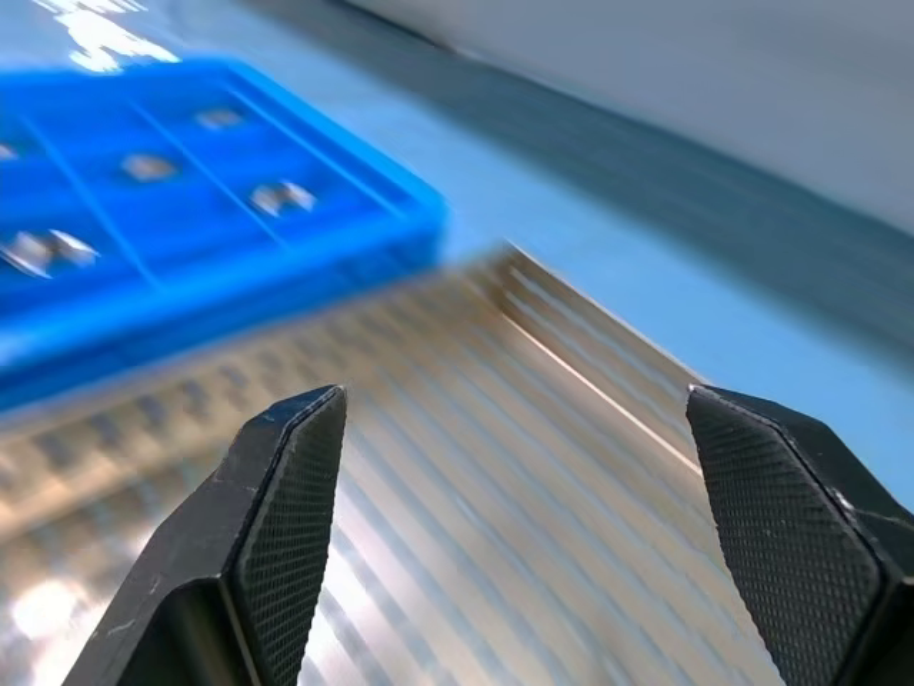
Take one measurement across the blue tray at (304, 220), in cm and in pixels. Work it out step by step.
Actual span: about 16.7 cm
Endpoints: (76, 237), (442, 210)
Span in pixels = sqrt((442 - 76)^2 + (237 - 210)^2) = 367 px
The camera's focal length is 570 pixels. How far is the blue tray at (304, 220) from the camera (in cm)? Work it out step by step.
Depth = focal length * actual span / span in pixels = 570 * 16.7 / 367 = 25.9 cm
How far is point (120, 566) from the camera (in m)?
0.18
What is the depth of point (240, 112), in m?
0.35
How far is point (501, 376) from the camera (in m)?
0.27
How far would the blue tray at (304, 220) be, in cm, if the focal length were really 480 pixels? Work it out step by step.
Depth = focal length * actual span / span in pixels = 480 * 16.7 / 367 = 21.8 cm
